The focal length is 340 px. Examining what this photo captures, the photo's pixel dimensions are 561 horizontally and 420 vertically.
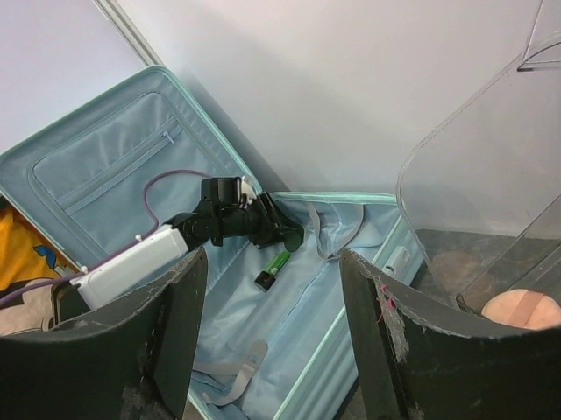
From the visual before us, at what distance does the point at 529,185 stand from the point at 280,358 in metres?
0.465

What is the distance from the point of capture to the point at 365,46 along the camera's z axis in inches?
19.07

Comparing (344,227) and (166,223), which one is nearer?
(166,223)

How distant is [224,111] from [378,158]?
0.402 metres

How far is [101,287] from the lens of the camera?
0.531m

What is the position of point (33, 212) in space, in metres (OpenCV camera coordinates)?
(-0.443, 0.002, 0.612)

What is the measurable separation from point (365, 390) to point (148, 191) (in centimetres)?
70.9

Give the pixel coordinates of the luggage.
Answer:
[302, 315]

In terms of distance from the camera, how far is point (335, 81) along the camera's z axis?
22.09 inches

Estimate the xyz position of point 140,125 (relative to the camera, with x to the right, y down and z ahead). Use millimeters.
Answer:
(-297, -184, 731)

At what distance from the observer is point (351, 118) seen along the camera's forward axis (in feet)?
1.955

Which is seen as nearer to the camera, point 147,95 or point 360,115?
point 360,115

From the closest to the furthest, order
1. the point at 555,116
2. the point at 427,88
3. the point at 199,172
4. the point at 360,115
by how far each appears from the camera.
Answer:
the point at 555,116
the point at 427,88
the point at 360,115
the point at 199,172

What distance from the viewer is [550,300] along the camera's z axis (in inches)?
12.20

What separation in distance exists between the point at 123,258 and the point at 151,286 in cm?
49.8

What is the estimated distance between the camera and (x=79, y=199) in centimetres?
66.7

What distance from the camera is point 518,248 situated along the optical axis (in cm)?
51.3

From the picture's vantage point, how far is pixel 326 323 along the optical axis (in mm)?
583
